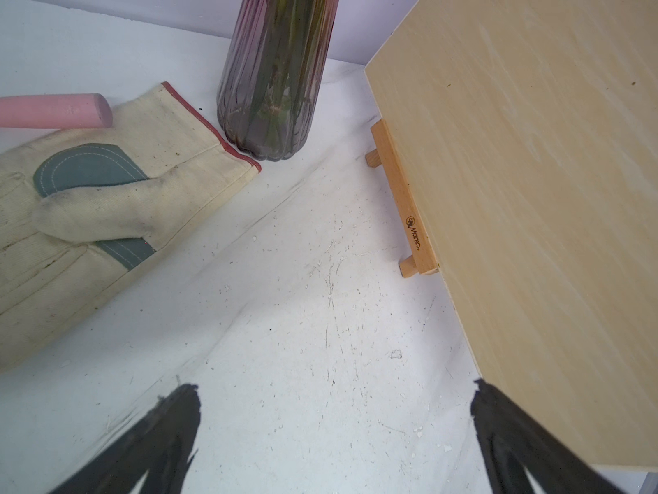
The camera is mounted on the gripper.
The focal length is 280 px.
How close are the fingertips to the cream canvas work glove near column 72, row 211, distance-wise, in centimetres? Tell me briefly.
I estimate 24.3 cm.
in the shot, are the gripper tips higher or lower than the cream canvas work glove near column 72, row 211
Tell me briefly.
The gripper tips are lower in the shot.
